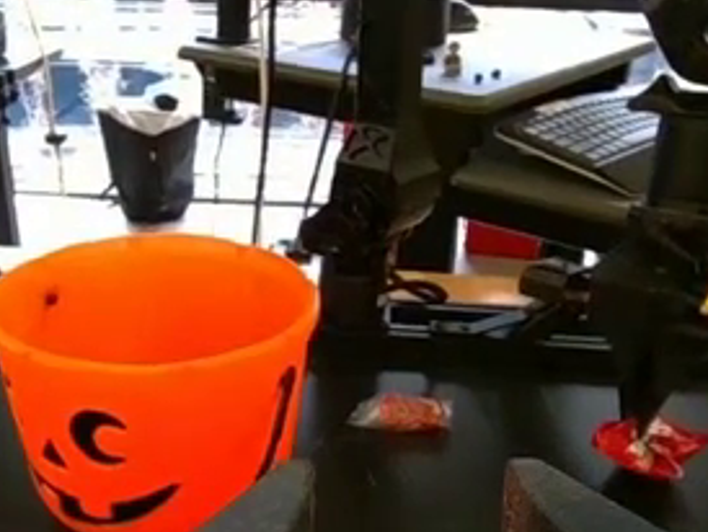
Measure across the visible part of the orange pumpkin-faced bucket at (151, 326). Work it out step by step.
Real span ≈ 15.4 cm
Opposite edges: (20, 432), (311, 333)
Span in pixels = √((311 − 20)² + (432 − 333)²) = 307 px
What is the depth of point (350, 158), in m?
0.620
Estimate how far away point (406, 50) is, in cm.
58.5
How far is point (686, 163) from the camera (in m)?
0.479
